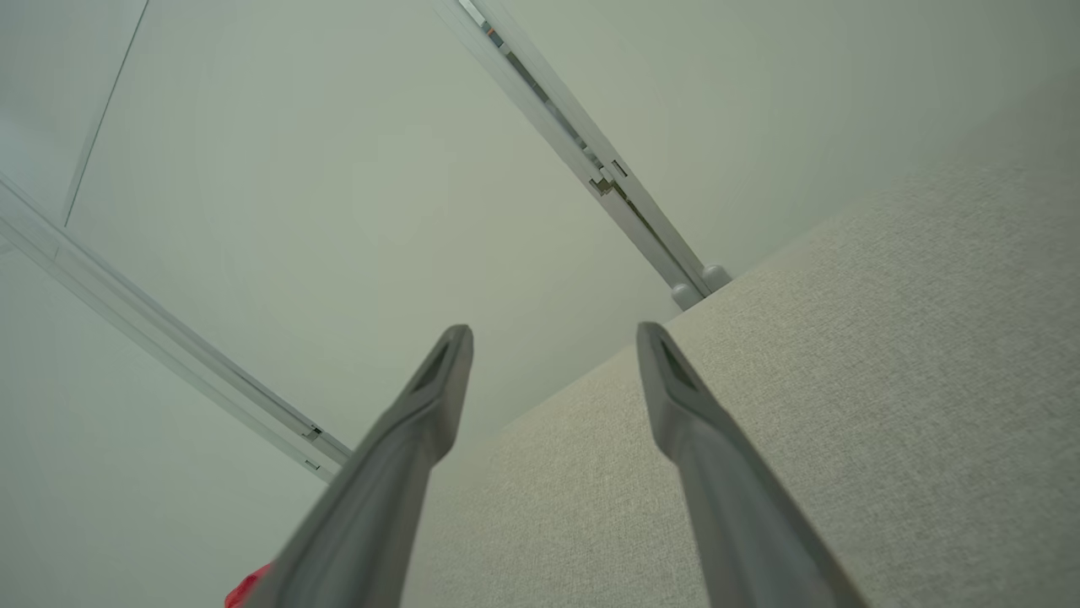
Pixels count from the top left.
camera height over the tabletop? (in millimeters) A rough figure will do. 225
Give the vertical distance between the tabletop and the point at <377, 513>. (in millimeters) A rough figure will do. 203
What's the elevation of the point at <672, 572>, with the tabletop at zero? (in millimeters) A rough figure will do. 0
